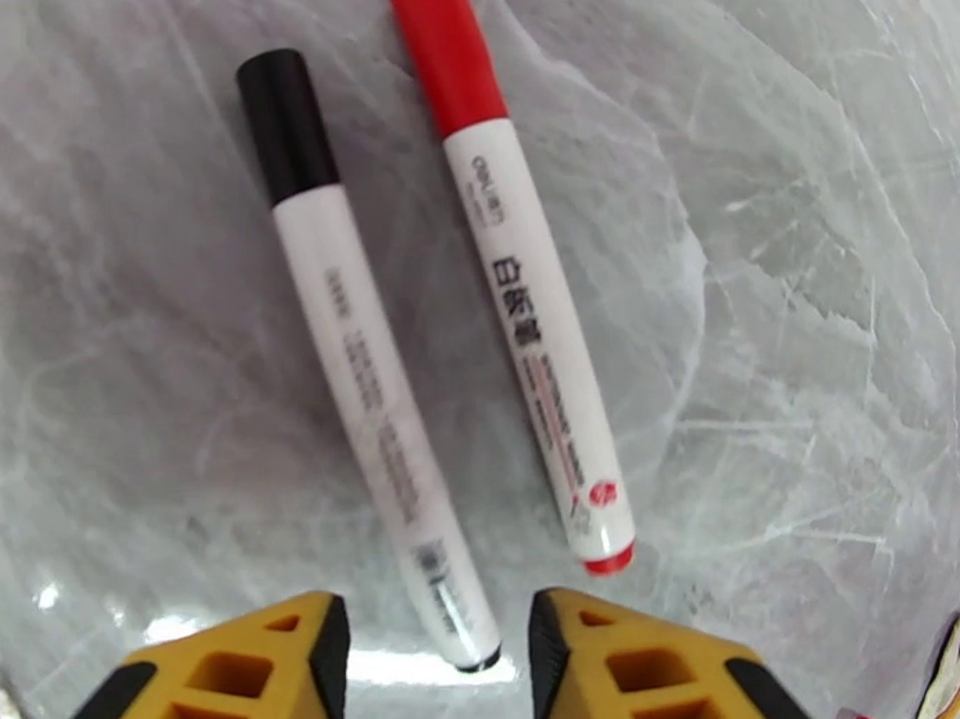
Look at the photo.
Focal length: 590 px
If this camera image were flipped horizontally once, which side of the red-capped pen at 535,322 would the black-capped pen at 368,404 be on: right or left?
right
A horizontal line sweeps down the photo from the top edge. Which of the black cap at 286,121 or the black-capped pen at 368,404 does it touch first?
the black cap
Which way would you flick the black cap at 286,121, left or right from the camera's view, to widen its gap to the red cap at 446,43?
left
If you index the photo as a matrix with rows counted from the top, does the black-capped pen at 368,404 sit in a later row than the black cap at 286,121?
yes
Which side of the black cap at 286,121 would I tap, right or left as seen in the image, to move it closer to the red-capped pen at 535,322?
left
